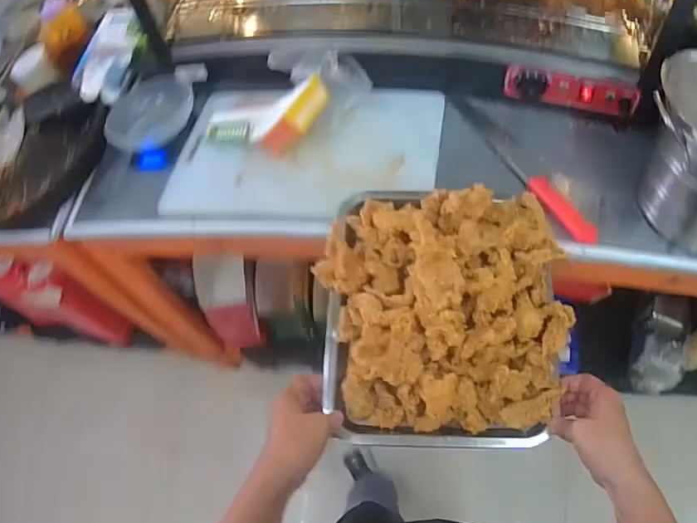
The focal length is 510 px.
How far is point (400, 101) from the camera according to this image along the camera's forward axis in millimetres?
840

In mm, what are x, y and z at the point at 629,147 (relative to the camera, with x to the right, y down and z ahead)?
(496, -225, 808)

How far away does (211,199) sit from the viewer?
2.621 ft

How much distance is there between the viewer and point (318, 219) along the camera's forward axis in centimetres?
78.4

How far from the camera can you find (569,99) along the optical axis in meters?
0.78

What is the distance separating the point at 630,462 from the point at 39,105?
123.0cm

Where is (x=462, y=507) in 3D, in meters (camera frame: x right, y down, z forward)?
(0.318, 0.684, 1.288)

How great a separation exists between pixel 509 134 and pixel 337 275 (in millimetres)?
449

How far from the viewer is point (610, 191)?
76.2cm

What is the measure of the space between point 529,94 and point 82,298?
3.679ft

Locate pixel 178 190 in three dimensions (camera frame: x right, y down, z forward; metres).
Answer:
(-0.285, -0.125, 0.824)

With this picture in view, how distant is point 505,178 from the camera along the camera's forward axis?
31.28 inches

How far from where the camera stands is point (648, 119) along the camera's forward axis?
0.80 metres

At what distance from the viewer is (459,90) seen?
33.41 inches

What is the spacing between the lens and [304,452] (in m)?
0.45
